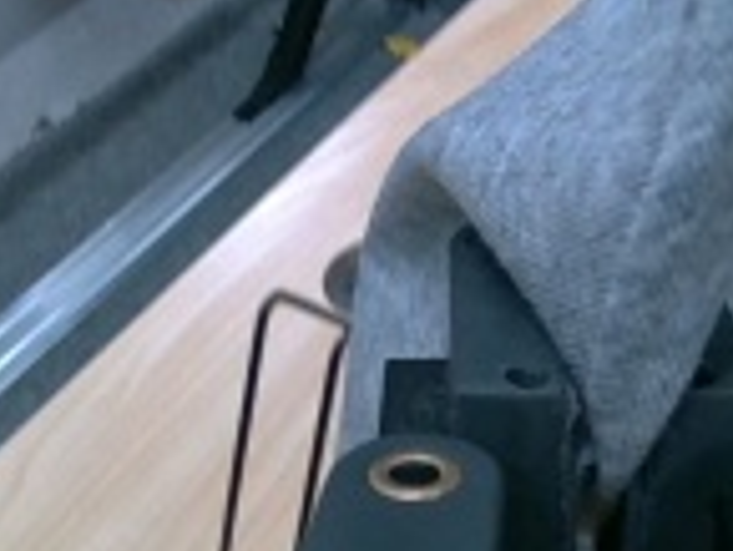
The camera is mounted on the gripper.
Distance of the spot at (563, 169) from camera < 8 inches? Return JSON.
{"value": true}
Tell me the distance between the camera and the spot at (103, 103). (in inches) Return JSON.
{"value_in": 63.0}
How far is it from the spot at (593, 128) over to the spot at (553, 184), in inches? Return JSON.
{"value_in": 0.2}
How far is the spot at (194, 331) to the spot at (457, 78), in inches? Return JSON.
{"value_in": 8.5}
